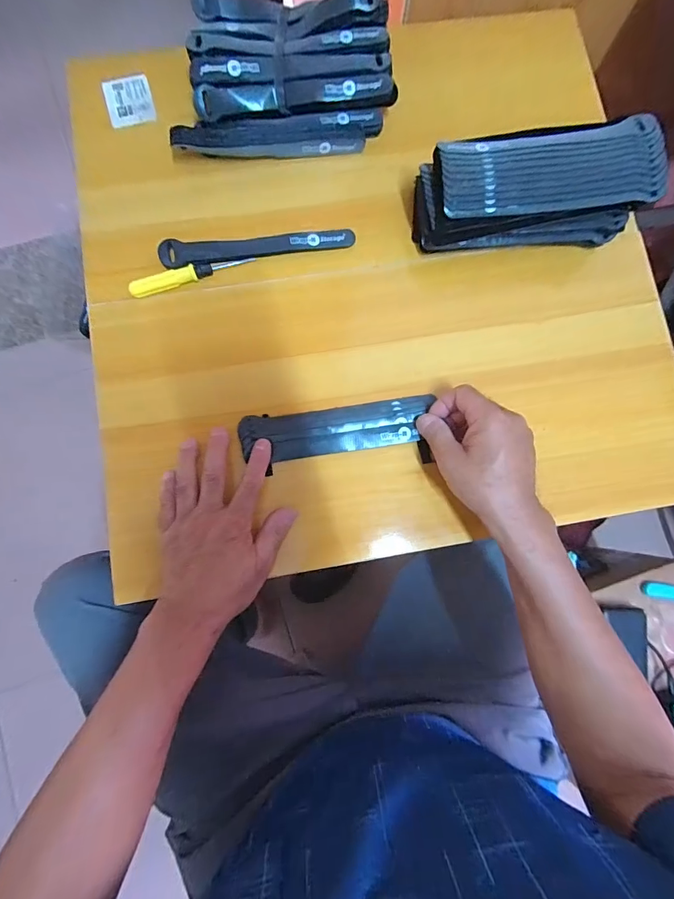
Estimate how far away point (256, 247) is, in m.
0.407
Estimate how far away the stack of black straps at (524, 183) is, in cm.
39.6
